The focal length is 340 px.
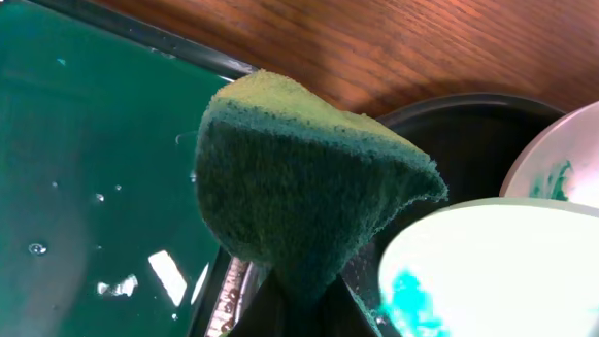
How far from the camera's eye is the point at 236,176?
0.077 metres

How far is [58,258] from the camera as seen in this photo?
0.219 metres

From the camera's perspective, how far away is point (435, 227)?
0.186m

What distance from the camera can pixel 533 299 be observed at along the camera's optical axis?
0.185 m

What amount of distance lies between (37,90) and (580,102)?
40.8cm

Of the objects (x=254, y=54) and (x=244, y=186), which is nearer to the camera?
(x=244, y=186)

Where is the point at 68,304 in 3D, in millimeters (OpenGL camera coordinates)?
(-154, -91, -223)

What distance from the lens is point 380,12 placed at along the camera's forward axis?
24.0cm

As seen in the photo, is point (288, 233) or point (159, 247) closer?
point (288, 233)

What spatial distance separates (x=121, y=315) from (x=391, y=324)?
19.5cm

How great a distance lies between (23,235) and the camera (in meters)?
0.214

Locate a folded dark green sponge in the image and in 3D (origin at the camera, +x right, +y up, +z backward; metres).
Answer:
(301,175), at (0.000, -0.002, -0.072)

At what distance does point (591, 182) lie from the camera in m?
0.260

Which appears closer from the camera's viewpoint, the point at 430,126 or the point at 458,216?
the point at 458,216

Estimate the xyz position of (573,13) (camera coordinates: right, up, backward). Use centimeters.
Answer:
(22.5, 12.7, -26.8)

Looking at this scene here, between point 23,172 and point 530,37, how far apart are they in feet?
1.242

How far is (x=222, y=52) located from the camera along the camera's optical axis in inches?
8.76

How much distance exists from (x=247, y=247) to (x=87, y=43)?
0.648ft
